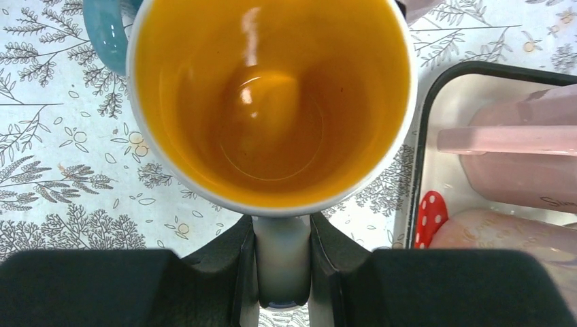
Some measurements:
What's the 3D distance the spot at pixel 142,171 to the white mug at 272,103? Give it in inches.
That's roughly 4.4in.
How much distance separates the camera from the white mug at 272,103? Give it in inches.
6.3in, roughly.
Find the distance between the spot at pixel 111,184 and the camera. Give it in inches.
Somewhere near 8.0in.
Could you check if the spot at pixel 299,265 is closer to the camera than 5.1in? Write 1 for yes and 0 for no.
1
